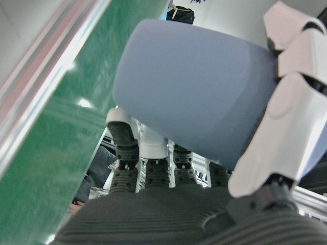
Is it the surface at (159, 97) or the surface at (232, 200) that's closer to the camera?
surface at (232, 200)

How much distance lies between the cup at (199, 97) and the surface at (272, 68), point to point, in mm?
34

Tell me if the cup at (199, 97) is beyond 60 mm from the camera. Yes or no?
Yes

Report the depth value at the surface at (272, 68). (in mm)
104

